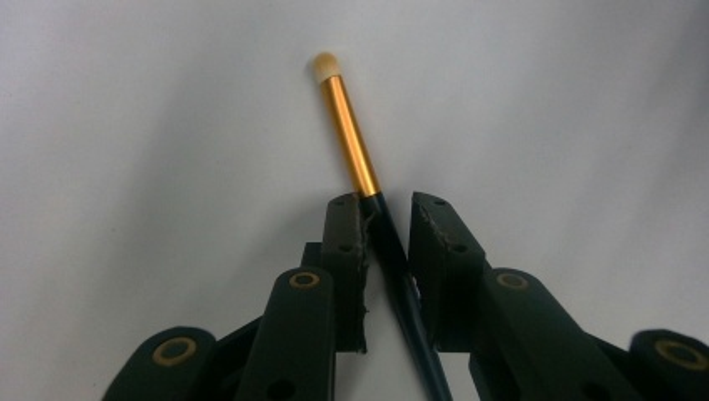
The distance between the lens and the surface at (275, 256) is 4.5 inches.
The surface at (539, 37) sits 4.6 inches from the camera.
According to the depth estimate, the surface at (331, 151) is 4.5 inches from the camera.
